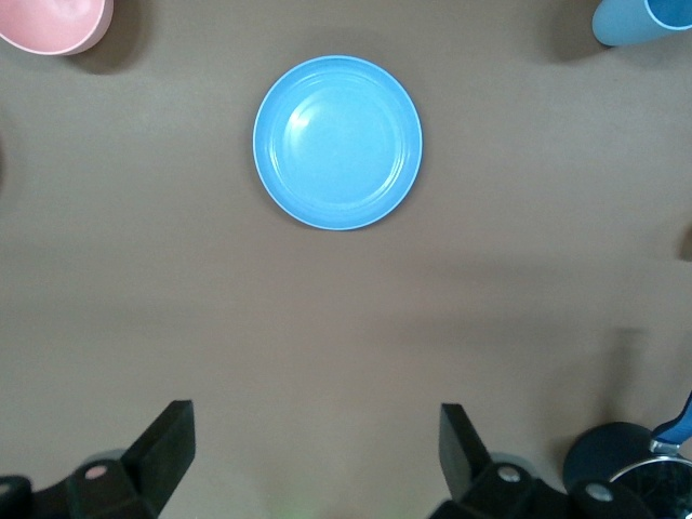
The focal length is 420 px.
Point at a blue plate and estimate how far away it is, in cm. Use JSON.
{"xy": [337, 140], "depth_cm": 50.1}
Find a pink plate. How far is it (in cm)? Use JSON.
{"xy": [51, 27], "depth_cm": 46.4}
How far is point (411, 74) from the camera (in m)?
0.49
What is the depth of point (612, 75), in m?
0.50
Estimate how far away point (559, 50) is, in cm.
49.1
